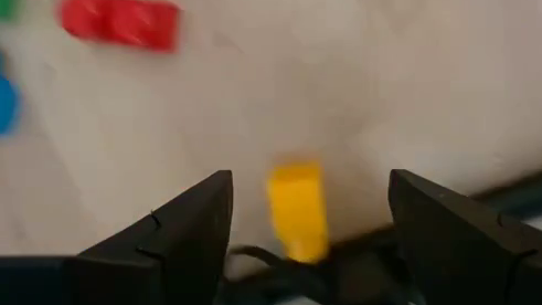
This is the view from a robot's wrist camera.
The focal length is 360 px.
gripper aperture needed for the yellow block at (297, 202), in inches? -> 1.3
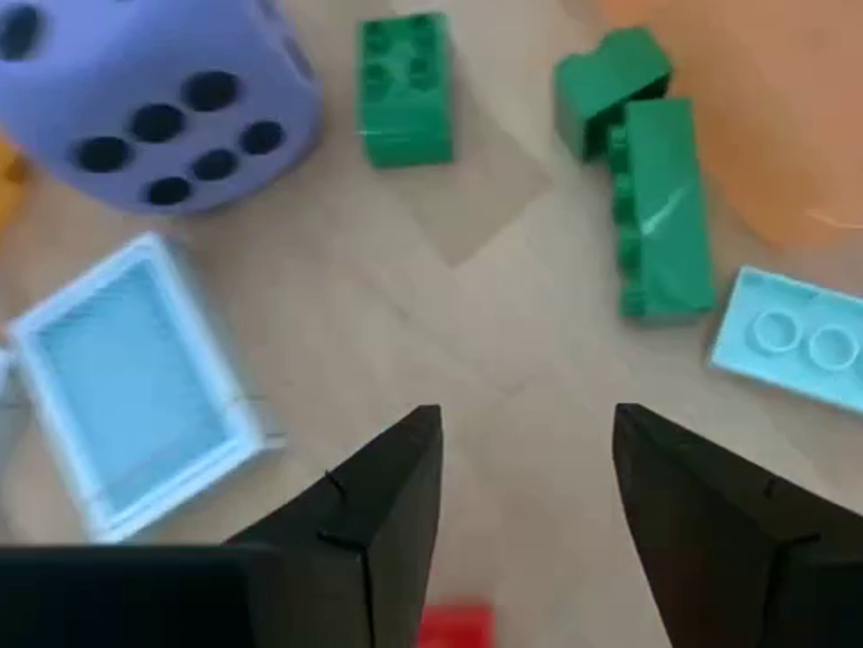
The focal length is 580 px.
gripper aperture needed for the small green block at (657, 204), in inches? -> 1.0
